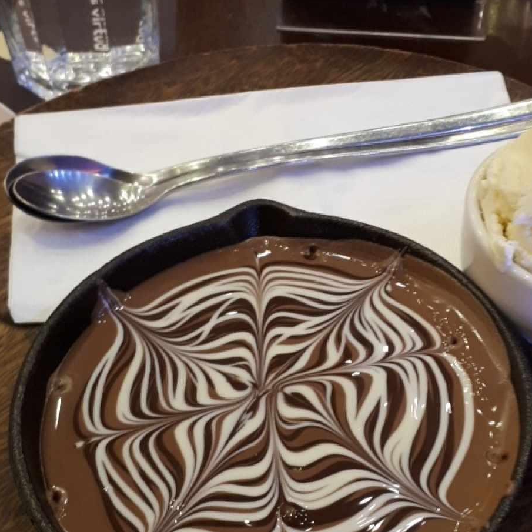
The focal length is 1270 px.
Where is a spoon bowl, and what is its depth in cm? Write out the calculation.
Position in the image: (79, 189)
Edges: (6, 183), (157, 197)
Span in pixels = √((157 − 6)² + (197 − 183)²) = 152 px
True span ≈ 5.2 cm
Distance = focal length × true span ÷ span in pixels = 1270 × 5.2 ÷ 152 = 43.4 cm
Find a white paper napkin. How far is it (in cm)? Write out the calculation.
Position in the image: (234, 129)
Edges: (16, 211), (505, 102)
Span in pixels = √((505 − 16)² + (211 − 102)²) = 501 px
True span ≈ 18.0 cm
Distance = focal length × true span ÷ span in pixels = 1270 × 18.0 ÷ 501 = 45.6 cm
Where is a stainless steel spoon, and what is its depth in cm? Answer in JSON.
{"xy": [144, 191], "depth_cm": 44.2}
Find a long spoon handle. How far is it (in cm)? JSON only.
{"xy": [375, 142], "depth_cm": 46.1}
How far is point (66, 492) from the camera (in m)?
0.349
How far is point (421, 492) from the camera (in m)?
0.353
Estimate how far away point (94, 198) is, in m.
0.436
